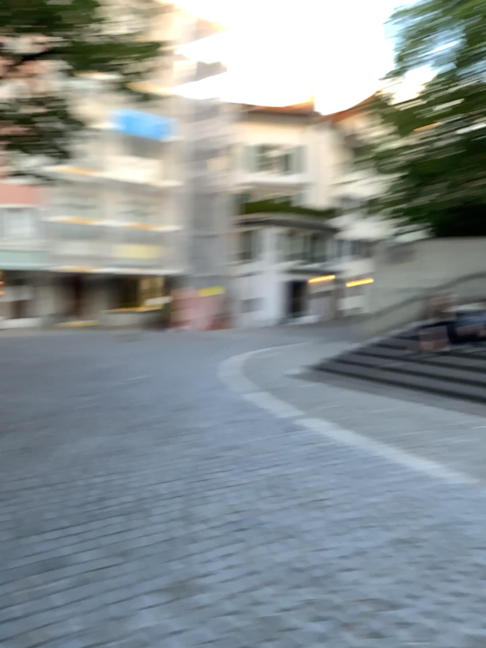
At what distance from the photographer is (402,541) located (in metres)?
3.38

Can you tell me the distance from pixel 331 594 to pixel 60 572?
4.59 ft

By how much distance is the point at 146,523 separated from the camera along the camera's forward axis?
347 centimetres

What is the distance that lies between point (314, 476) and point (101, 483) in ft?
5.68

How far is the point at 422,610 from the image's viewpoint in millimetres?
2611

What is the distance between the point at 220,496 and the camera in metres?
4.02

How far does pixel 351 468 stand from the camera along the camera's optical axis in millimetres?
4809

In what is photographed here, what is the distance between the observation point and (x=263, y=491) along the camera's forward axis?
415 cm

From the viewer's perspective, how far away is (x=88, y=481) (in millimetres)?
4242

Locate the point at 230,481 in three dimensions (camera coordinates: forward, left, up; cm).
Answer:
(435, 9, -131)

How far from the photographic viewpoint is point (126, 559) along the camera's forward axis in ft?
9.80

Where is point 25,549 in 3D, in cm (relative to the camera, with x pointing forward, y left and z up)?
(309, 123, -132)

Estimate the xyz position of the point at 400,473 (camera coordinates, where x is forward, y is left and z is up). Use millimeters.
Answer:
(4770, -1388, -1375)

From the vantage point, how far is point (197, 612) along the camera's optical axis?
8.16ft

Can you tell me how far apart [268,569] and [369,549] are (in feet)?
2.29
